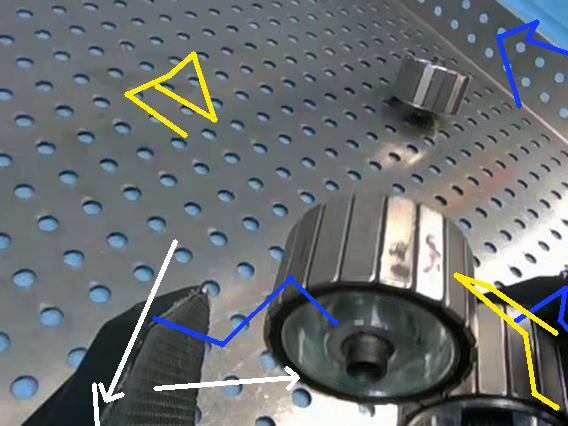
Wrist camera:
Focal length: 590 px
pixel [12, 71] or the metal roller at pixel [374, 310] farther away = pixel [12, 71]
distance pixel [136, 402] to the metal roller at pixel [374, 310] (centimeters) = 3.6
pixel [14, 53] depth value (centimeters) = 24.0
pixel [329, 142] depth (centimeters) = 27.0
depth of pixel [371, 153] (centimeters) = 27.6
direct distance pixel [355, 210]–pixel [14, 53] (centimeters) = 19.7
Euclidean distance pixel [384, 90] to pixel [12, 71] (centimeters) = 17.9
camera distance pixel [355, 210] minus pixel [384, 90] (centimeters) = -21.9
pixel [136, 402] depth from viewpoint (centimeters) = 7.5
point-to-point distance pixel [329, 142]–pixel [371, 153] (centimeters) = 2.1
